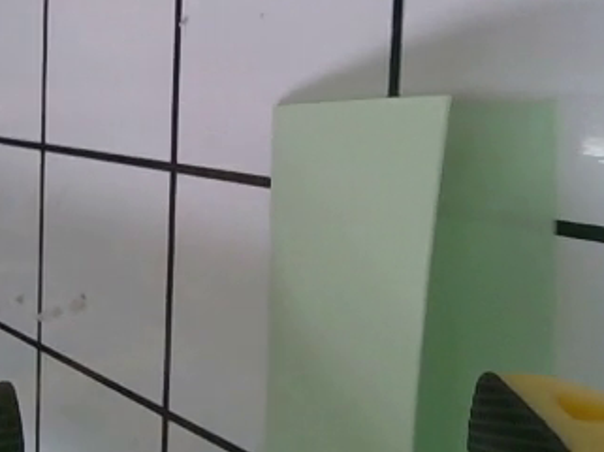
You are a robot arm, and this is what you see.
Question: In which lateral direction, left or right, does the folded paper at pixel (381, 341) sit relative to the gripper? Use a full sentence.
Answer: For alignment with the folded paper at pixel (381, 341), the direction of travel is right.

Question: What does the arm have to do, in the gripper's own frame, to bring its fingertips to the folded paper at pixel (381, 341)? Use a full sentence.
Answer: In gripper coordinates, the offset from the fingertips to the folded paper at pixel (381, 341) is 4.4 cm to the right, 8.3 cm down and 10.7 cm forward.

